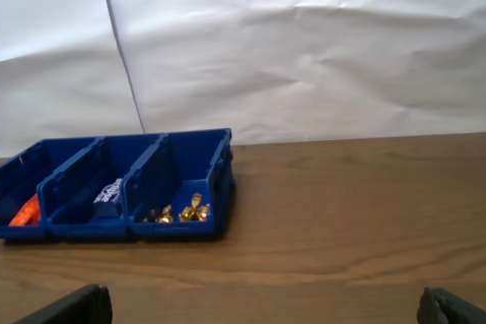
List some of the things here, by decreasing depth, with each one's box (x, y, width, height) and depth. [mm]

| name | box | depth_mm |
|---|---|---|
| blue plastic bin | [124, 129, 110, 109] | 489 |
| blue and white packet | [92, 178, 30, 40] | 431 |
| gold wrapped candy | [156, 204, 17, 19] | 411 |
| orange packet | [9, 194, 32, 32] | 410 |
| blue plastic bin | [39, 134, 124, 104] | 403 |

